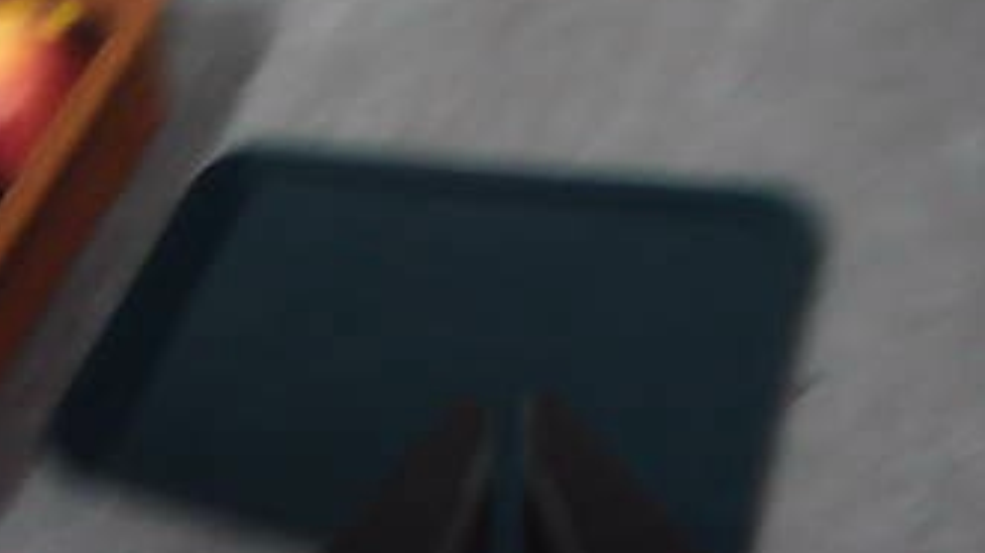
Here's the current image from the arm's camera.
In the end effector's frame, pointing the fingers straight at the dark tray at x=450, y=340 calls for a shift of 1.8 cm to the left and 17.4 cm down.
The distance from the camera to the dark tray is 47.6 cm.
